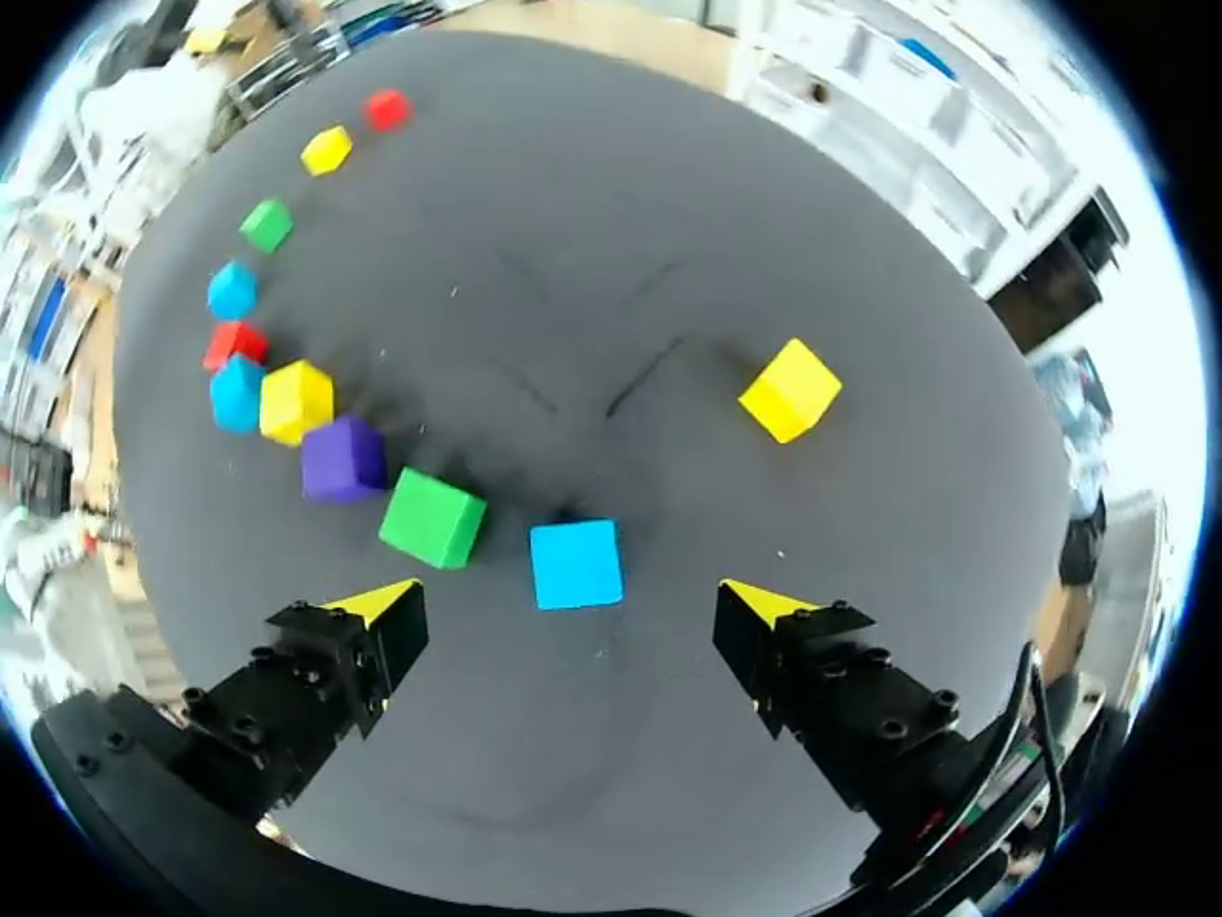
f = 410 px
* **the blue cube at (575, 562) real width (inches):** 1.2
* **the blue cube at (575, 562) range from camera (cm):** 13.4
